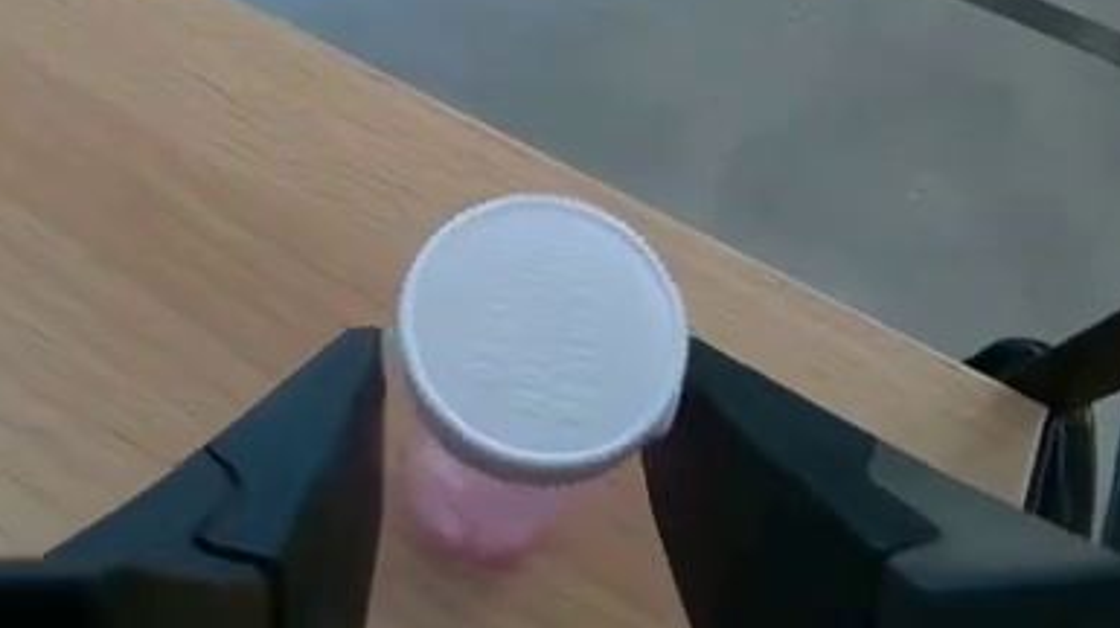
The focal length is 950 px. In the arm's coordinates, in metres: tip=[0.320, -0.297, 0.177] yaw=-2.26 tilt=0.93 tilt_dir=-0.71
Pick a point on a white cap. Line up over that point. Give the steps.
White cap: pixel (542, 321)
Where the gripper would land: (526, 361)
Gap right in the picture ≈ -0.001 m
Gap up in the picture ≈ -0.006 m (as if seen from straight overhead; perspective puts the point's pixel above the landing spot)
Picture right, in the arm's axes = (cos(yaw), sin(yaw)) = (cos(-2.26), sin(-2.26)) = (-0.636, -0.772)
Picture up, in the arm's axes = (-sin(yaw), cos(yaw)) = (0.772, -0.636)
Move = gap right × picture right + gap up × picture up = -0.001 × (-0.636, -0.772) + (-0.006) × (0.772, -0.636) = (-0.004, 0.005) m
New position = tip + move = (0.320, -0.297) + (-0.004, 0.005) = (0.316, -0.292) m
Length of the move = √((-0.004)² + 0.005²) = 0.006 m
Lined up before the move (within 0.02 m)? 0.006 < 0.02, so yes
